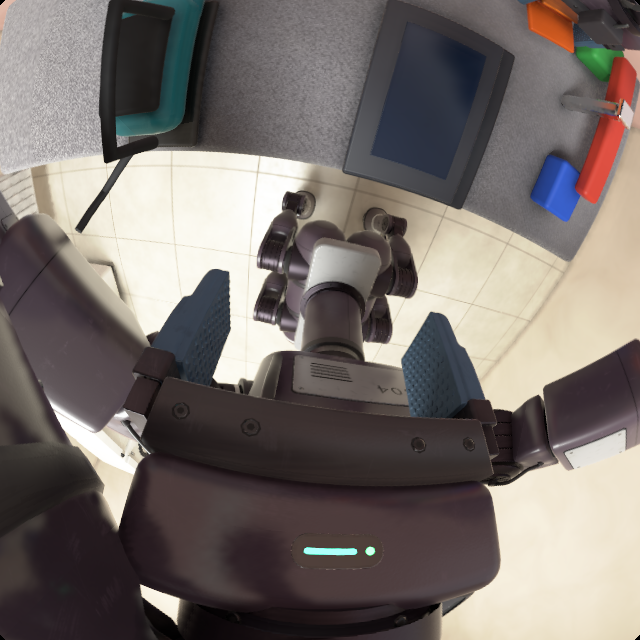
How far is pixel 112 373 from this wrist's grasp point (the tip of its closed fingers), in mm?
175

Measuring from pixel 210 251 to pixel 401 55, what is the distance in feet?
4.45

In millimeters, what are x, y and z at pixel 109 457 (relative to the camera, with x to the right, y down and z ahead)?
(-1875, 1225, 1674)

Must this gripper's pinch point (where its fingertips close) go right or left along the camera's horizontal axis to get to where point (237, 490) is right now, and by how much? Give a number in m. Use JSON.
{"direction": "left", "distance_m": 0.020}

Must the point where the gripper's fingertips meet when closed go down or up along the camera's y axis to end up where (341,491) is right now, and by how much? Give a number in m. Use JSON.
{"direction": "down", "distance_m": 0.038}

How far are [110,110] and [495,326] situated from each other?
205.6 centimetres

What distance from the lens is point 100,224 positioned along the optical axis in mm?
1209

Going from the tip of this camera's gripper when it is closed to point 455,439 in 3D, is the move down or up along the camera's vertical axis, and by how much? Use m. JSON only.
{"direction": "down", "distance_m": 0.034}

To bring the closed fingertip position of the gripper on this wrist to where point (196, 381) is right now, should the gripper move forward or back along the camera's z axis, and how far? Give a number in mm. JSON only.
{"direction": "back", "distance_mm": 40}

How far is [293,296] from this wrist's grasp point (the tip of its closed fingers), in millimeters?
737

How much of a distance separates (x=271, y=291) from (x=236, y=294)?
26.07 inches

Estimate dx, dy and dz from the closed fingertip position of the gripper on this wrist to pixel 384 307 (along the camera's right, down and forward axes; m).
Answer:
(0.241, -0.048, 0.872)

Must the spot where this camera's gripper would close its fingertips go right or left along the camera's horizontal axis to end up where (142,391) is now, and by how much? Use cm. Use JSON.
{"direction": "left", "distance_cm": 5.4}

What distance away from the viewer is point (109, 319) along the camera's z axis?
0.529 feet

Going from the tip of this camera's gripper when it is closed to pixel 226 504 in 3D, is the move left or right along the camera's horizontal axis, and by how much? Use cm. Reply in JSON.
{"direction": "left", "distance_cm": 2.2}

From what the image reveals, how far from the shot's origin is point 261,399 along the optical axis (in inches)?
2.56

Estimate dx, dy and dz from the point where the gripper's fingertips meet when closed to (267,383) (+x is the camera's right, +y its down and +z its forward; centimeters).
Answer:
(-6.1, 7.0, 15.7)

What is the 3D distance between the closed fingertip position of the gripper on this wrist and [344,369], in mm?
282

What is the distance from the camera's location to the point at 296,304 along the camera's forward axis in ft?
2.85

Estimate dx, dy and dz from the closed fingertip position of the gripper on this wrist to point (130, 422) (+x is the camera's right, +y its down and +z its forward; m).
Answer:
(-0.190, 0.101, 0.077)
